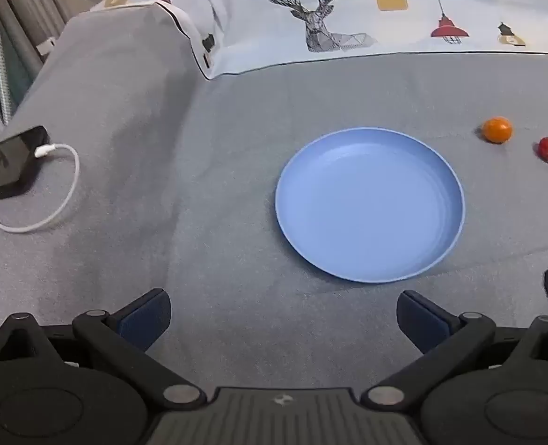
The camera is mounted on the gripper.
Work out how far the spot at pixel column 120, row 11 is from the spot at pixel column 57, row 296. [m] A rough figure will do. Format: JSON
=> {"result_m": 0.42}
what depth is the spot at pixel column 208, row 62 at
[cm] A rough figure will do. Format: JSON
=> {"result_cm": 56}
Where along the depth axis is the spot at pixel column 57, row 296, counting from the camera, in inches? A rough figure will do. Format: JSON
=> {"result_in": 9}
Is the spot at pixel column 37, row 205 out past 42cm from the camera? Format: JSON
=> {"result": false}
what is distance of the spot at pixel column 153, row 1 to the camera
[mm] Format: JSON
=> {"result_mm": 434}
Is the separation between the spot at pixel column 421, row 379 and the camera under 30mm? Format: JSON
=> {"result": false}
